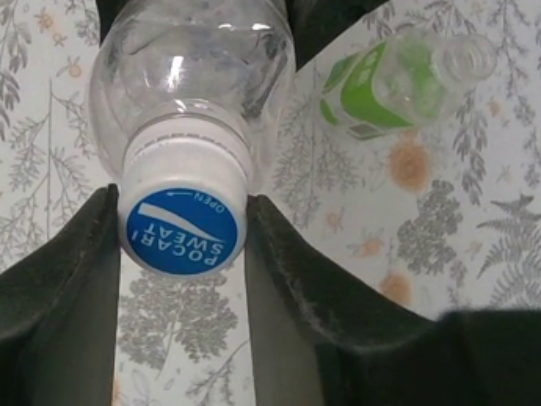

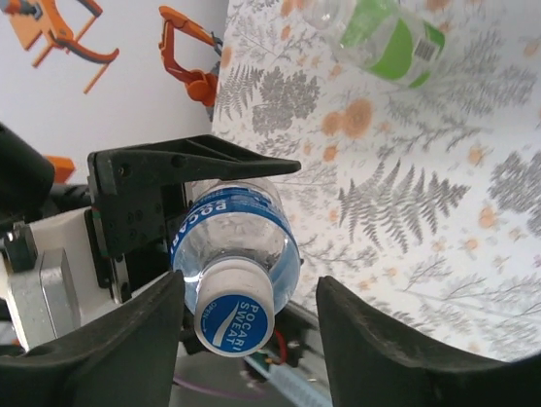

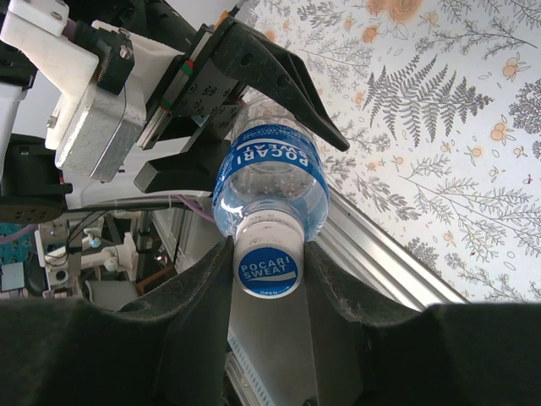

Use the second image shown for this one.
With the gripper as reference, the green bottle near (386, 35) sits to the right.
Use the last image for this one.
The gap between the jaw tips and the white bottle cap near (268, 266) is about 0.017 m.
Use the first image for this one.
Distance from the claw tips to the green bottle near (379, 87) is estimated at 0.295 m.
